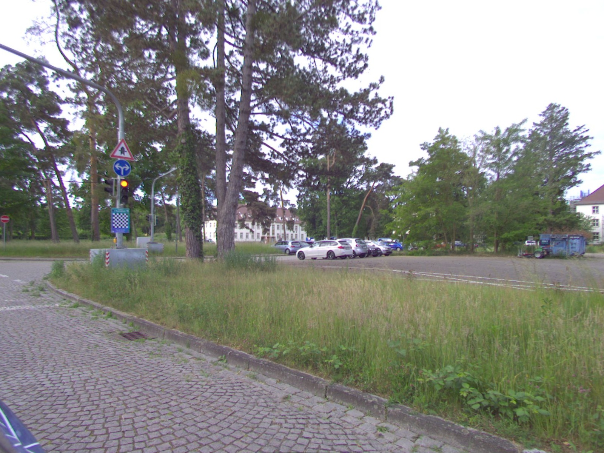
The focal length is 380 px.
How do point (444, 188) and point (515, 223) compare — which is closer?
point (515, 223)

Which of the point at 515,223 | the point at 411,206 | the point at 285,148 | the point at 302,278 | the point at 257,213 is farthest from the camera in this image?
the point at 257,213

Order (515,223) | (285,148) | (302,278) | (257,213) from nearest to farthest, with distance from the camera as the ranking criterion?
(302,278) → (285,148) → (515,223) → (257,213)

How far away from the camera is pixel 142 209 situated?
4622cm

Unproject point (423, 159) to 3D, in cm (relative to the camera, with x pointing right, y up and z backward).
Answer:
(1015, 545, -3156)

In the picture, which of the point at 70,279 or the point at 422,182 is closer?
the point at 70,279

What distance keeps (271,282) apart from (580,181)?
3559 inches

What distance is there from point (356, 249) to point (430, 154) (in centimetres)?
980

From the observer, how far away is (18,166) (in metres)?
35.3

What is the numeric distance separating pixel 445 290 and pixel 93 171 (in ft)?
113

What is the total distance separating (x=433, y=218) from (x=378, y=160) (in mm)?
16305

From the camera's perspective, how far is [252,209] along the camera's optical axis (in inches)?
1783

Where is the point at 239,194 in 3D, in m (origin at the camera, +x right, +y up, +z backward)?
(-2.69, 1.34, -16.20)

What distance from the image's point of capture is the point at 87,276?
35.4ft

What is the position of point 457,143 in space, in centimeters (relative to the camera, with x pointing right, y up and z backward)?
(1271, 658, -3083)

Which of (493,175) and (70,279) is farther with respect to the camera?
(493,175)

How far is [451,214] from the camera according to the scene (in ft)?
95.4

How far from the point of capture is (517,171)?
1065 inches

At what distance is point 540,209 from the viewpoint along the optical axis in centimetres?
2675

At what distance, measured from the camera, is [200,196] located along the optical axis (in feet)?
52.8

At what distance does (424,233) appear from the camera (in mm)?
33309

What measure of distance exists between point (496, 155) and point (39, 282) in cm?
2910

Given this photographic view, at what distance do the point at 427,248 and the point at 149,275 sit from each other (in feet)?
93.2
